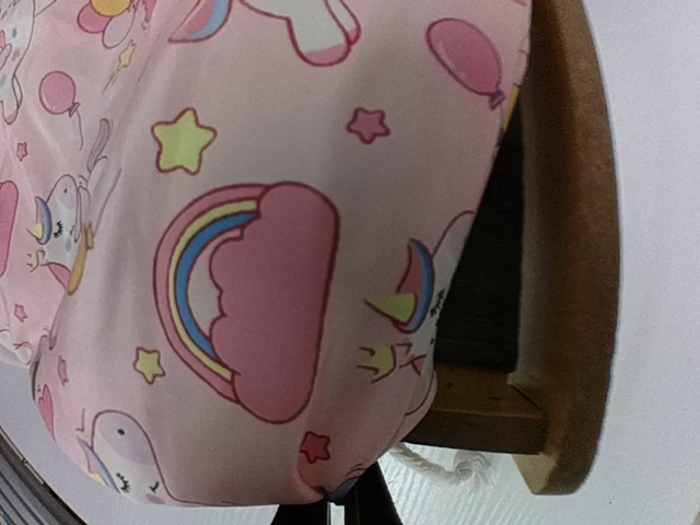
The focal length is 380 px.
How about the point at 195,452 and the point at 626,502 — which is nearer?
the point at 195,452

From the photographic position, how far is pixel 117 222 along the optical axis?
0.185 ft

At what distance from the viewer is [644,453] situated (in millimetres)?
138

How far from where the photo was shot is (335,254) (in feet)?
0.186

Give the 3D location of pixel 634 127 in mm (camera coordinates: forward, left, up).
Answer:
(161, -168, 78)

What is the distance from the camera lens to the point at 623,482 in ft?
0.453

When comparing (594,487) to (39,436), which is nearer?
(594,487)

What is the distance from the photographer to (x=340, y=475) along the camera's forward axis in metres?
0.063

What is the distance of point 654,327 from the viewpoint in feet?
0.482

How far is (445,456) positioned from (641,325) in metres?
0.122

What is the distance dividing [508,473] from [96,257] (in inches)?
7.64

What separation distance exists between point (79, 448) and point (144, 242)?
5.0cm

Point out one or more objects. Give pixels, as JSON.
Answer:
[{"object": "wooden footboard", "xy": [569, 220]}]

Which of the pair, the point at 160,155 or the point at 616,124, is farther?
the point at 616,124

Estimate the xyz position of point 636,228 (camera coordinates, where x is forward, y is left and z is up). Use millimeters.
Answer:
(156, -155, 19)

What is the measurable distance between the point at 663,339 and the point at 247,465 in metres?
0.204

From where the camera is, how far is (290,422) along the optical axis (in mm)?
58

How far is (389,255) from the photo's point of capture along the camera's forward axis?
5.9 cm
